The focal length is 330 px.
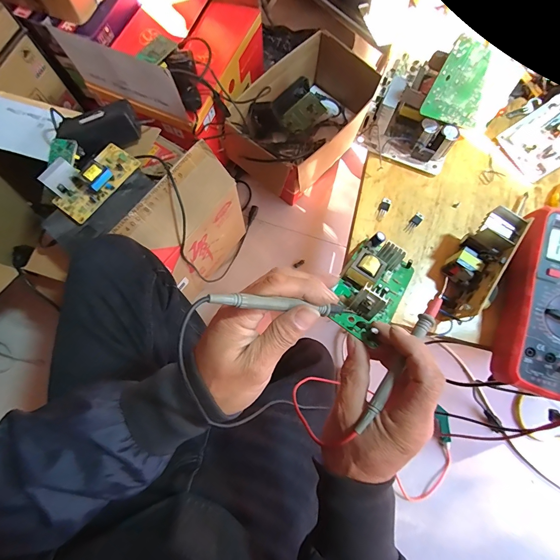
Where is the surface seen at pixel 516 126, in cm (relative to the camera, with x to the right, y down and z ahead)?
(28.5, -18.5, 39.7)

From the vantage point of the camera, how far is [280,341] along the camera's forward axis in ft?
0.812

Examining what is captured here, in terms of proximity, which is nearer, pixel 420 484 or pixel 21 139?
pixel 21 139

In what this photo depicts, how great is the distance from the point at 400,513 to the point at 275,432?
50.4cm

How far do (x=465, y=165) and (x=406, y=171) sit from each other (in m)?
0.072

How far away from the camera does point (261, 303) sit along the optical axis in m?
0.234

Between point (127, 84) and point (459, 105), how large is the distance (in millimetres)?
655

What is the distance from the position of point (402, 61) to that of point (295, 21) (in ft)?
3.150

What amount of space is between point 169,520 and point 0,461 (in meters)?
0.164

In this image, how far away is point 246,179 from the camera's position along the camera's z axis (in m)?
0.996

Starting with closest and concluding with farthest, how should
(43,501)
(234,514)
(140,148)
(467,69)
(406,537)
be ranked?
(43,501), (467,69), (234,514), (140,148), (406,537)

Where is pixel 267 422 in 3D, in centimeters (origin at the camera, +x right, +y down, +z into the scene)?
(-1.9, 22.1, 51.1)

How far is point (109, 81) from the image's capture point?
72.9cm

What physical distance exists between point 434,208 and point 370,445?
27.6 cm

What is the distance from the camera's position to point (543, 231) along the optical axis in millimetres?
323

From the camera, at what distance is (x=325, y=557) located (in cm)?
26.6

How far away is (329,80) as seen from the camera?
3.449ft

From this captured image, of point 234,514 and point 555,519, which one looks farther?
point 555,519

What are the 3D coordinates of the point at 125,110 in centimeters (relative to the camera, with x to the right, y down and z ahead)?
(-30.0, -32.9, 63.9)

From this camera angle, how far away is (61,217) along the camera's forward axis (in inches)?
22.71

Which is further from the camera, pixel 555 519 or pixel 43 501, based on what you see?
pixel 555 519

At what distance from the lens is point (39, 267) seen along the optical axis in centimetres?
65.9

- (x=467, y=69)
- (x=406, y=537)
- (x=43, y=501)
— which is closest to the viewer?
(x=43, y=501)
